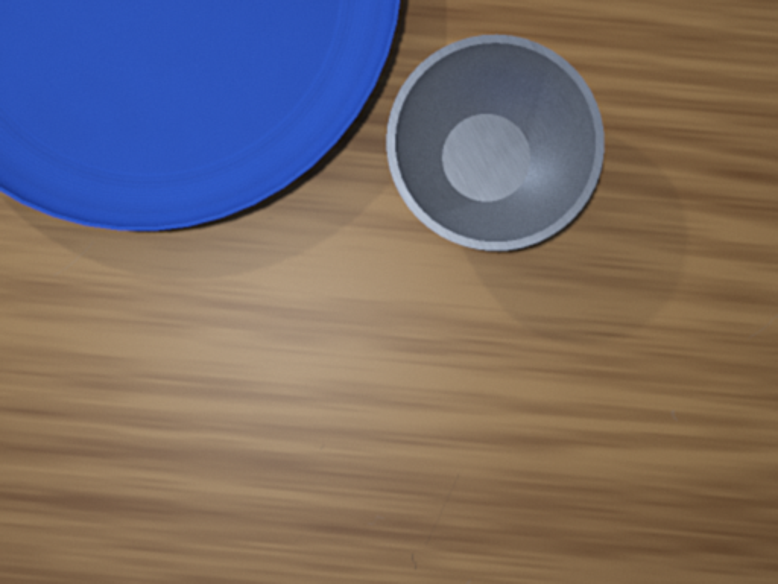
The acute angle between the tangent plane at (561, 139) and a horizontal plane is 49°.
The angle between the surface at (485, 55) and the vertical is 23°.
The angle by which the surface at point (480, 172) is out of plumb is 90°.
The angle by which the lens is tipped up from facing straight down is 2°.
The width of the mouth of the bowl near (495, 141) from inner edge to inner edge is 8.9 cm.
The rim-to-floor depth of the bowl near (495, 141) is 3.3 cm.
